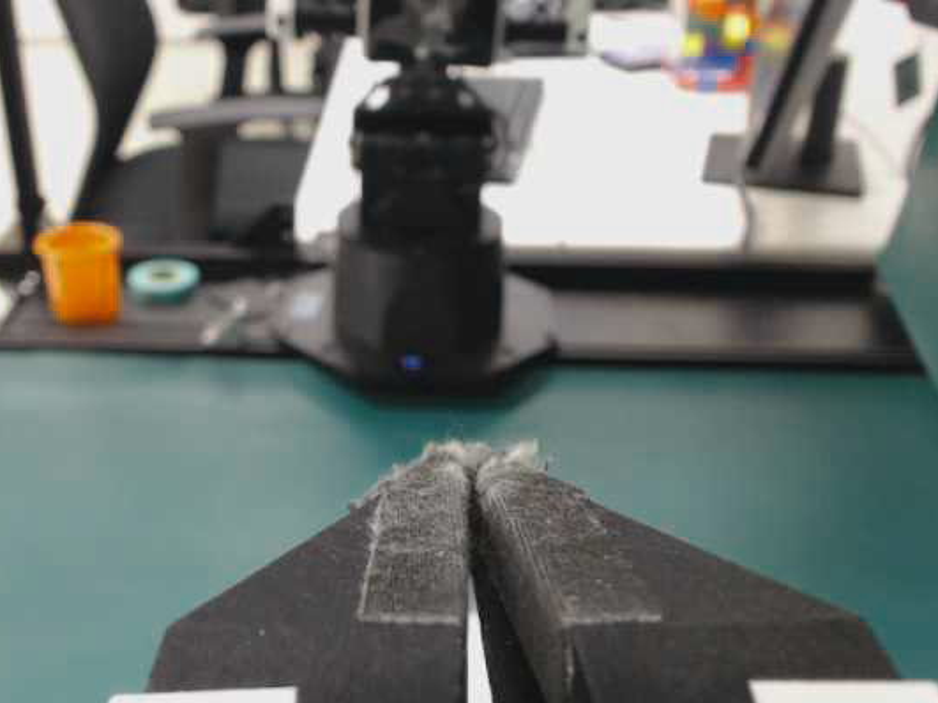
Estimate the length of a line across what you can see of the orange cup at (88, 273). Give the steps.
Physical span ≈ 5.5 cm
Edge pixels: (43, 273), (121, 273)
Span in the image = 121 - 43 = 78 px
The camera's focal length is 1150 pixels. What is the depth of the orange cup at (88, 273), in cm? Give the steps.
Depth = focal length * physical span / span in the image = 1150 * 5.5 / 78 = 81.1 cm
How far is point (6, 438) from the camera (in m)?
0.709
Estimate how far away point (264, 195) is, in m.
1.747
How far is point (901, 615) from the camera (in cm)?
59.9
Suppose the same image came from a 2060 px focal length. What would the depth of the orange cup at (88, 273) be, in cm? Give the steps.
Depth = focal length * physical span / span in the image = 2060 * 5.5 / 78 = 145.3 cm
